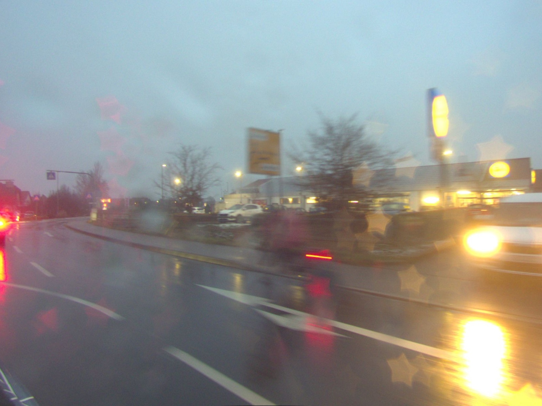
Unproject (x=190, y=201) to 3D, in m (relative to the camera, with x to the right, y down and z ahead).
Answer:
(-7.09, -0.14, 29.73)

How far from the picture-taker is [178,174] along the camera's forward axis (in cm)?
3005

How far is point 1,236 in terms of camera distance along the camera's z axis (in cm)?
1558

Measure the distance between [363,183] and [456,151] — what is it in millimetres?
4075

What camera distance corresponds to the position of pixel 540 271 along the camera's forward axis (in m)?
5.85

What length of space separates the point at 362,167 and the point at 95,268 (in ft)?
118

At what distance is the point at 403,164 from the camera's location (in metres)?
17.2

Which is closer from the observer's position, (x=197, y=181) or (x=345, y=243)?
(x=345, y=243)

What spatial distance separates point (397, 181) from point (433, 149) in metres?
4.02

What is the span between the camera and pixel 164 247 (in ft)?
43.3

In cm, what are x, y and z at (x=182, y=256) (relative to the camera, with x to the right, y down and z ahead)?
(-293, 174, 1114)

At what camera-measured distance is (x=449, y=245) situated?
36.2ft

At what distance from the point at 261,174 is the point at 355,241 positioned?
3822 mm

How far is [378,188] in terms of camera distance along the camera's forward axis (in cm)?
1618

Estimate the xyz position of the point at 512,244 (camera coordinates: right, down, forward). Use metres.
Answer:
(4.32, 0.72, 6.09)

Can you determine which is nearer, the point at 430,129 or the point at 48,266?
the point at 48,266

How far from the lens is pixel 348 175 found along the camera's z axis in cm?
1707

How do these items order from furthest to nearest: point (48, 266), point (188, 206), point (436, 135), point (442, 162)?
point (188, 206) > point (442, 162) > point (436, 135) > point (48, 266)

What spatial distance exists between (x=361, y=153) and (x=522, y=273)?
10.5m

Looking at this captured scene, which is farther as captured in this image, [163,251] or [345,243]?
[163,251]

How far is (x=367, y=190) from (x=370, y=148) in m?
2.10

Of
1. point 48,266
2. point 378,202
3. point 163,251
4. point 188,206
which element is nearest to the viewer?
point 48,266

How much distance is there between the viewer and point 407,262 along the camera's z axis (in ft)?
27.5
